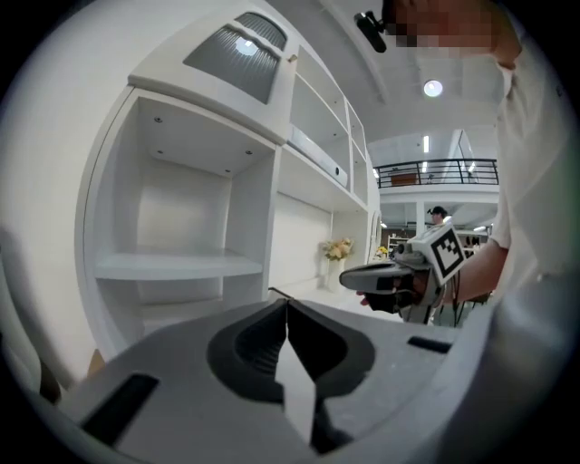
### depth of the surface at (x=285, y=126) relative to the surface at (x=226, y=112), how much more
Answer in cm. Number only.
7.7

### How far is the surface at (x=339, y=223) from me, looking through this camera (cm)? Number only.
87.3

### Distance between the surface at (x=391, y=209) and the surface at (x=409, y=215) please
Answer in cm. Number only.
63.2

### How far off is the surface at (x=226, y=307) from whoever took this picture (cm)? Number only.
37.5

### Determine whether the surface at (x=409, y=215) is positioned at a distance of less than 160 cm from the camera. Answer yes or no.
No.

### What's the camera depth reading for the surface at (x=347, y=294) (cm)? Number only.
71.0

